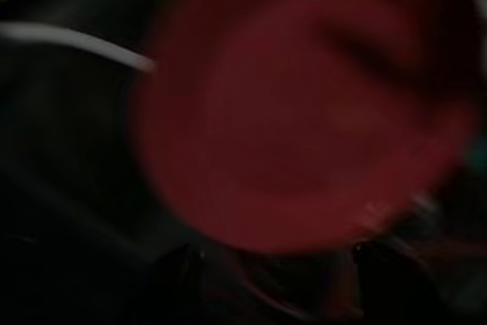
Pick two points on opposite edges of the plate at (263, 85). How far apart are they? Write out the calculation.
Real span ≈ 19.9 cm
Edges: (136, 89), (481, 80)
Apparent span = √((481 - 136)² + (89 - 80)²) = 345 px
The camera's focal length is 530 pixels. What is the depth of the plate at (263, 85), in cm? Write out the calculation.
Distance = focal length · real span / apparent span = 530 · 19.9 / 345 = 30.6 cm
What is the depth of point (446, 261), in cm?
34.2
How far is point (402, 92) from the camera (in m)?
0.323
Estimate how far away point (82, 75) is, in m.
0.336
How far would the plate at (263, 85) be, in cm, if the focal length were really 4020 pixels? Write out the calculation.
Distance = focal length · real span / apparent span = 4020 · 19.9 / 345 = 231.9 cm
